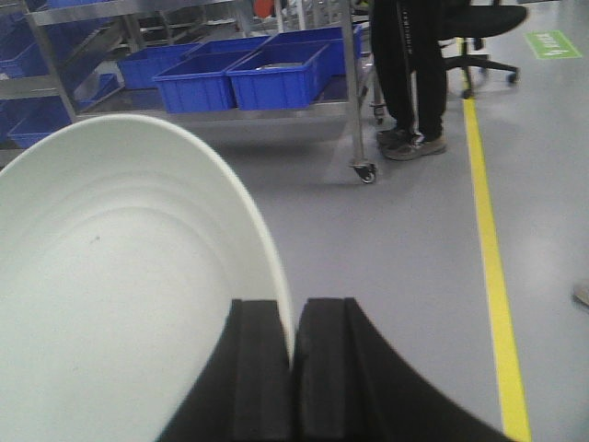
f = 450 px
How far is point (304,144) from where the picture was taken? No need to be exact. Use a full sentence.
The camera is separated from point (304,144) by 2.5 m.
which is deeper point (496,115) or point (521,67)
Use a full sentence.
Comparing point (521,67) and point (496,115), the more distant object is point (521,67).
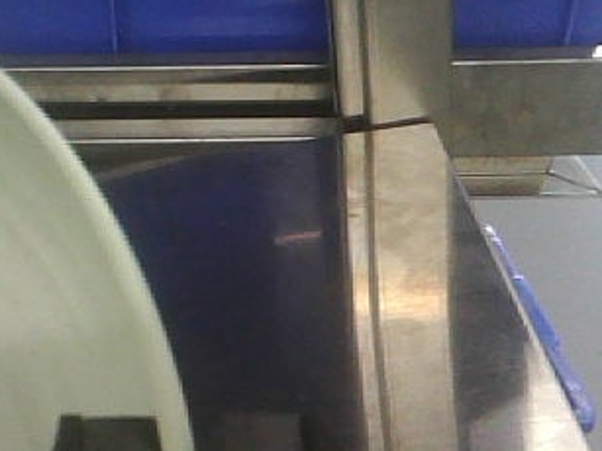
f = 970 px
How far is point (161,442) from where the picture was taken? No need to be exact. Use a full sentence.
The camera is separated from point (161,442) by 0.1 m.
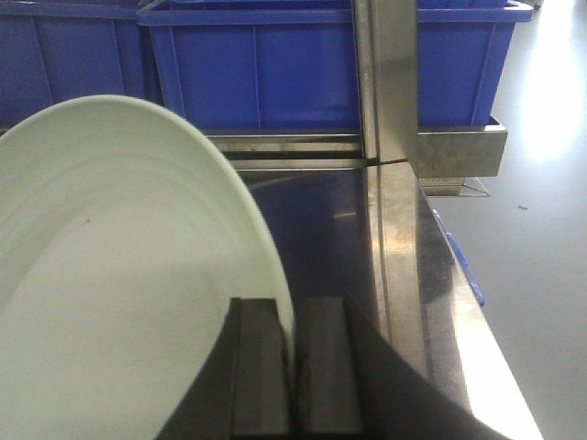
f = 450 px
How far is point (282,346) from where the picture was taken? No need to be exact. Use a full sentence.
The camera is separated from point (282,346) by 0.1 m.
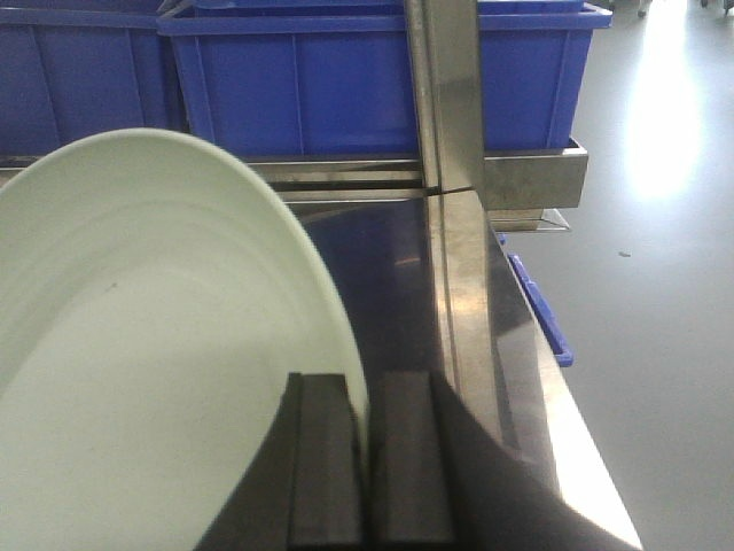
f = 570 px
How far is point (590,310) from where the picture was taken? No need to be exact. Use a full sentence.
The camera is separated from point (590,310) by 1.6 m.
